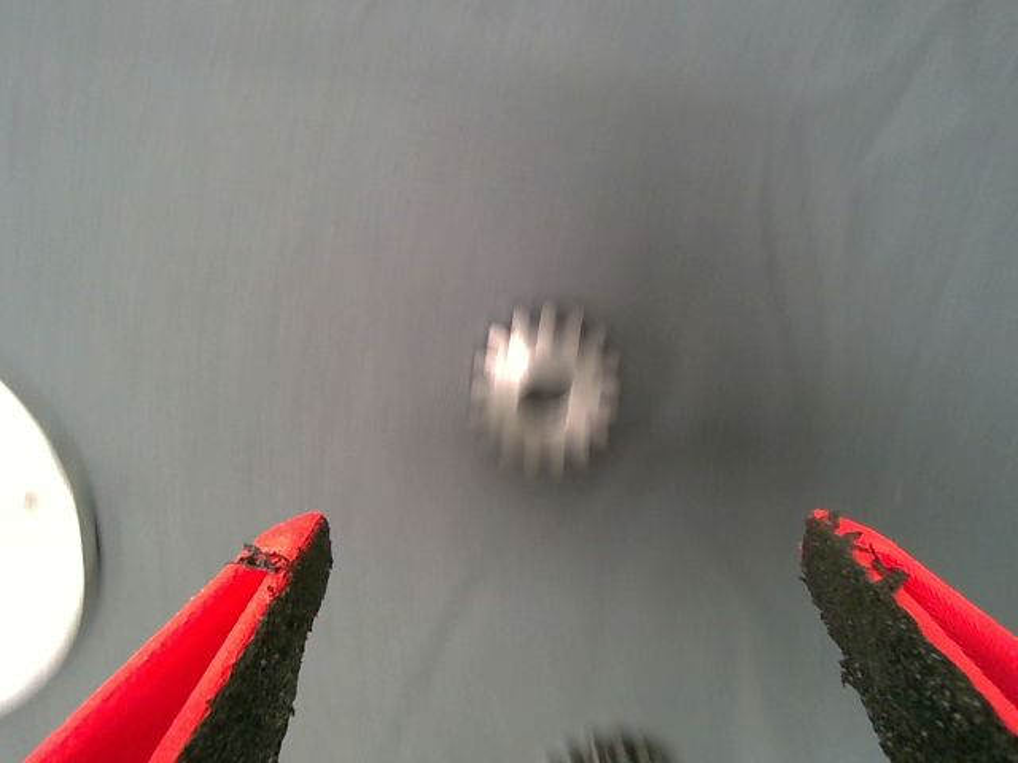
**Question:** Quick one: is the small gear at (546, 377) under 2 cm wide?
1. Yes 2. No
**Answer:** 2.

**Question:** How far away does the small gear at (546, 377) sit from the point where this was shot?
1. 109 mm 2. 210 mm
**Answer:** 2.

